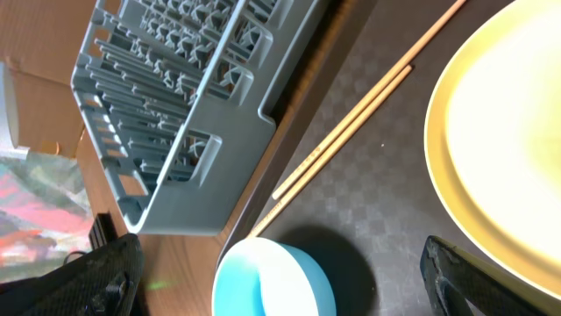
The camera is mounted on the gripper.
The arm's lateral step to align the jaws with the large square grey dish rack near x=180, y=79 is 15.0 cm to the left.
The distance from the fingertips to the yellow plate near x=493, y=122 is 17.8 cm.
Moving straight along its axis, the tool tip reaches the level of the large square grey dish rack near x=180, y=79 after 36.5 cm.
